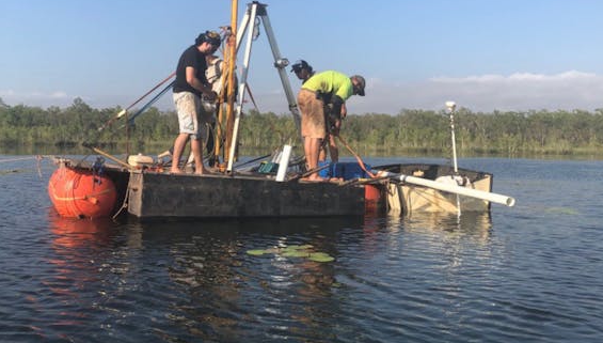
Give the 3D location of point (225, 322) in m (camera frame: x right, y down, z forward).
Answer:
(-0.78, 1.55, 5.80)

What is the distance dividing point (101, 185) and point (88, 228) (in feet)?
3.10

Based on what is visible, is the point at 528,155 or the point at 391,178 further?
the point at 528,155

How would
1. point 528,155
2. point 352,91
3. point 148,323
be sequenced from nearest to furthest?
1. point 148,323
2. point 352,91
3. point 528,155

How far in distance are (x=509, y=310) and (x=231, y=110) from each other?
7.64 meters

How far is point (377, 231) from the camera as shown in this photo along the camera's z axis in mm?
11844

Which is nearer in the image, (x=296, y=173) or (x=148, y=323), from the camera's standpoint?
(x=148, y=323)

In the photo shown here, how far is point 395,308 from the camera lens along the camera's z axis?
658cm

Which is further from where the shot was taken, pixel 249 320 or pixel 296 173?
pixel 296 173

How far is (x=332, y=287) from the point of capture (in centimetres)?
732

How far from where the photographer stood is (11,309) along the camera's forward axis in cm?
586

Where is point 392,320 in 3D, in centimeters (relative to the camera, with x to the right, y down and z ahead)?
(97, 159, 615)

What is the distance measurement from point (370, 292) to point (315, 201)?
559 centimetres

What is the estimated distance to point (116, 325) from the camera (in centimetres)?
557

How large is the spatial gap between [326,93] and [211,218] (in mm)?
4001

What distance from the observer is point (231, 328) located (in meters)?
5.62

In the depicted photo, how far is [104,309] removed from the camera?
603cm

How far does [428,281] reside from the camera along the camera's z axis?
25.8ft

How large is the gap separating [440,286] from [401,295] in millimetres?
775

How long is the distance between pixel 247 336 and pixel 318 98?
811cm

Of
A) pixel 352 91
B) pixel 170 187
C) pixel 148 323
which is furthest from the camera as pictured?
pixel 352 91

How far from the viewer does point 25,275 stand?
7.27 m

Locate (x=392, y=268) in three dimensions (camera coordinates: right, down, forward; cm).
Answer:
(135, 145, 855)
